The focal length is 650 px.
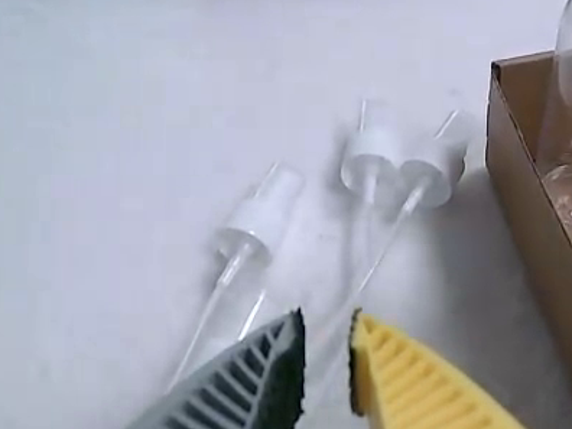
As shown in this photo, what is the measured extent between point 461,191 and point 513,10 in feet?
0.490

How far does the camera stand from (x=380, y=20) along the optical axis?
36.6 cm

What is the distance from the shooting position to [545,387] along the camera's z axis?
202mm

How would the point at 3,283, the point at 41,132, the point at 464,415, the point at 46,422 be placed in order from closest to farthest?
the point at 464,415
the point at 46,422
the point at 3,283
the point at 41,132

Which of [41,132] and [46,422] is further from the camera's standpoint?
[41,132]

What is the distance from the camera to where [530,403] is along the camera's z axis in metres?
0.200

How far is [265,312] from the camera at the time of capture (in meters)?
0.238

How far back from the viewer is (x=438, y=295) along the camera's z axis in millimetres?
231

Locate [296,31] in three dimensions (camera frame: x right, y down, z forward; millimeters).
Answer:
(6, -105, 372)

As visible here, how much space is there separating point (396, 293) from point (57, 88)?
229mm

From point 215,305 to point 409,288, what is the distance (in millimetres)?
71

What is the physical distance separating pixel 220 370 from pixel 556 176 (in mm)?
177

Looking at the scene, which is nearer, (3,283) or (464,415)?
(464,415)

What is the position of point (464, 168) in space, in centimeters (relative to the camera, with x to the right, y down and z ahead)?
(7.2, -1.9, 25.7)

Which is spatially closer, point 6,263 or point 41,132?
point 6,263

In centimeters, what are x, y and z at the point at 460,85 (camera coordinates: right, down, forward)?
(8.6, -6.4, 31.6)

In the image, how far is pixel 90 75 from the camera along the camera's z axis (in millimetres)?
369

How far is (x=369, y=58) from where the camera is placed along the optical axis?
34.4 centimetres

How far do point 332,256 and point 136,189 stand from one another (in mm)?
100

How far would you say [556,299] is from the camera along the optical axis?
0.201 metres

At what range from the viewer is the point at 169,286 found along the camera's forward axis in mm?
257

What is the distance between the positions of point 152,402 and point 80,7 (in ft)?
0.953

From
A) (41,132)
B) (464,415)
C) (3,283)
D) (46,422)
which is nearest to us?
(464,415)
